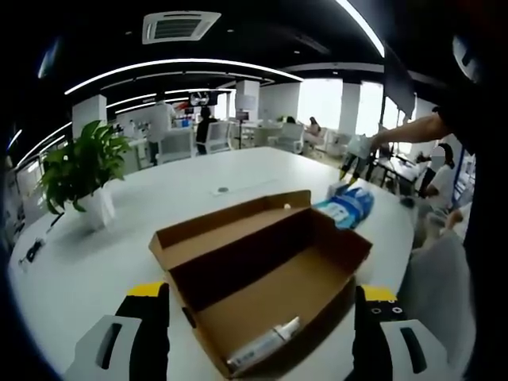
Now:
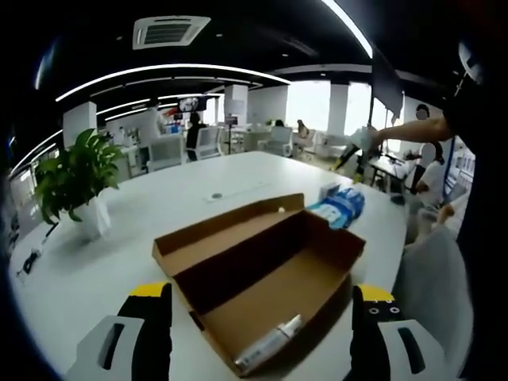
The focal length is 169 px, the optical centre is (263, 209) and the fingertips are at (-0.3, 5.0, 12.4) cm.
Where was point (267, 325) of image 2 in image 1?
[263, 325]
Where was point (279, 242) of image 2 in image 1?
[283, 239]
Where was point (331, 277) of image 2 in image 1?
[335, 278]
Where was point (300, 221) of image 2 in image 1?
[306, 218]
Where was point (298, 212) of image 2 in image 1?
[304, 209]
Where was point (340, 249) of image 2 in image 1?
[346, 250]
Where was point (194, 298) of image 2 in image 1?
[189, 293]
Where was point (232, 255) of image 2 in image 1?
[234, 250]
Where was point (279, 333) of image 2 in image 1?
[275, 335]
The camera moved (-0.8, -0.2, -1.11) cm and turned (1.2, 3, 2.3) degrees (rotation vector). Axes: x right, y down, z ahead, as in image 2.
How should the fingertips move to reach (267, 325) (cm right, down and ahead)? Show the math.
Match in image 1: (263, 325)
Lens distortion: too large to triangulate
Depth by eye ≈ 22.0 cm
Right of the camera ≈ 0.6 cm
Down from the camera ≈ 18.1 cm
Offset = (right, down, depth) - fingertips = (0.6, 18.1, 22.0) - (-0.3, 5.0, 12.4) = (0.9, 13.1, 9.6) cm
Would closing now pinch that exact spot? no
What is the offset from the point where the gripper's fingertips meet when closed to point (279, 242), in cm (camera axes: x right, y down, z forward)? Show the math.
Match in image 1: (283, 239)
Lens distortion: small
Without the rotation = (283, 239) rotated by (-1.2, -3, -2.3) degrees = (275, 242)
Shift in x = 275 - 279 = -4 px, too small to triangulate
Depth by eye ≈ 33.5 cm
Right of the camera ≈ 3.4 cm
Down from the camera ≈ 6.6 cm
Offset = (right, down, depth) - fingertips = (3.4, 6.6, 33.5) - (-0.3, 5.0, 12.4) = (3.7, 1.6, 21.1) cm
Would closing now pinch that exact spot? no
